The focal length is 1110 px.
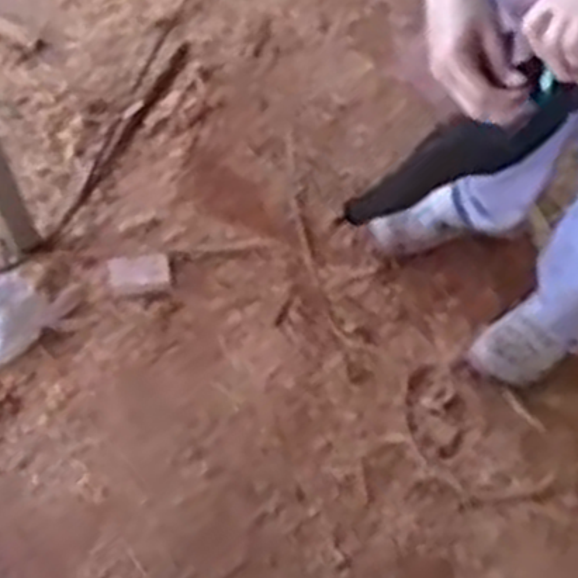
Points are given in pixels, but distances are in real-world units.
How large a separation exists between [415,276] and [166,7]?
2.063 ft

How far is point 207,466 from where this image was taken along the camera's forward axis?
157.4 cm

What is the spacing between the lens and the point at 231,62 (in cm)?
183.9

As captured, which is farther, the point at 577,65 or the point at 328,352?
the point at 328,352

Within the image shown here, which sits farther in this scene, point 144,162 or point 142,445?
point 144,162

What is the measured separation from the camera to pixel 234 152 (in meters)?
1.787

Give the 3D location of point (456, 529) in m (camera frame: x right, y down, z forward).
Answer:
(0.235, 0.338, 1.586)

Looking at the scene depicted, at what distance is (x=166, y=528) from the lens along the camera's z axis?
1.553 metres

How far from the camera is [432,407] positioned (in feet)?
5.381

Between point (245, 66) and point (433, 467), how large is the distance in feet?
2.372

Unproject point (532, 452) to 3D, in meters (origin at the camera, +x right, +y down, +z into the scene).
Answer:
(0.350, 0.235, 1.628)

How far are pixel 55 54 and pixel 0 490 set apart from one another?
2.388 ft

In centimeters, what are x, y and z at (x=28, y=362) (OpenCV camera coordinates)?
(-38.6, 10.8, 162.6)

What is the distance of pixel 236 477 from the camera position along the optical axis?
157.1cm

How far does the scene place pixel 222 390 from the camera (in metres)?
1.638

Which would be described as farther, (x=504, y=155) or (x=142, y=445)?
(x=142, y=445)

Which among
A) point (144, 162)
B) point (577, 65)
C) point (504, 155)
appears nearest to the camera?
point (577, 65)

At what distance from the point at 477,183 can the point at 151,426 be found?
1.904 feet

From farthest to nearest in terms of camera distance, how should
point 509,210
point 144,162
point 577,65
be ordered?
1. point 144,162
2. point 509,210
3. point 577,65

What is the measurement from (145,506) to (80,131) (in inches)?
24.14

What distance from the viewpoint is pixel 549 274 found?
5.415ft

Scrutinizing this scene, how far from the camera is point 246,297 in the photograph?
5.560ft

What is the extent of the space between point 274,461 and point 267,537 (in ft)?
0.344
